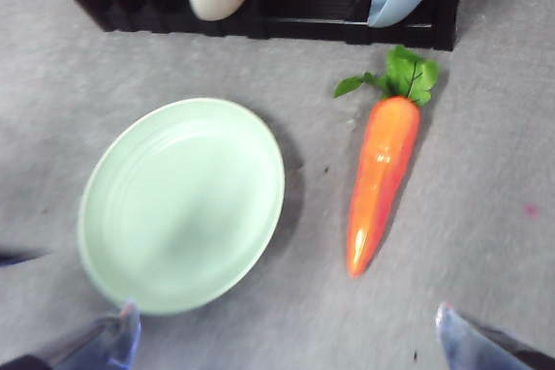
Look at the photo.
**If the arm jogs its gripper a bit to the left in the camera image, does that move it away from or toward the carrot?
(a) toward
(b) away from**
b

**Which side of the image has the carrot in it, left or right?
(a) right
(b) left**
a

